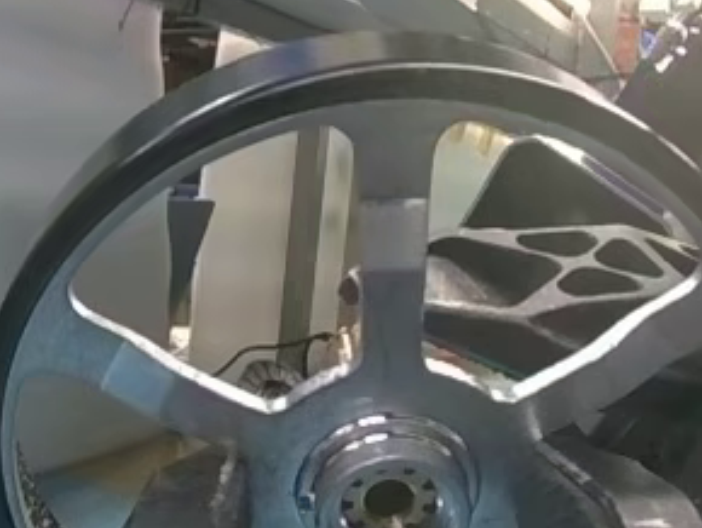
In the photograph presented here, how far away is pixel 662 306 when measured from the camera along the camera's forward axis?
101 mm

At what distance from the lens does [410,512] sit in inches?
4.13

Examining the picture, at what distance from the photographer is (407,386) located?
9.5 centimetres

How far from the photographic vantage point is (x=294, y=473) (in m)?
0.10

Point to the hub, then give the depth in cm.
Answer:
[373,504], 10.6 cm

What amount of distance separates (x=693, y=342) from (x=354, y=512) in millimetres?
40

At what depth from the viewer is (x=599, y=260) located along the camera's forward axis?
0.14m

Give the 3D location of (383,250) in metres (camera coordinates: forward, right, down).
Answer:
(0.090, 0.003, -0.001)

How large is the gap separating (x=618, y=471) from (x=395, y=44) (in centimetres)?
4.2

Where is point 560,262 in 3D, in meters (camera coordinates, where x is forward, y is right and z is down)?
(0.138, 0.030, 0.000)

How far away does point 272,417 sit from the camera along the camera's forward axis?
0.10m

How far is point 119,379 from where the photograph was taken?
97mm

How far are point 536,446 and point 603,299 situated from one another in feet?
0.13

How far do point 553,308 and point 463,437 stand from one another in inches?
1.31

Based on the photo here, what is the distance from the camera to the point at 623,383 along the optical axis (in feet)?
0.33
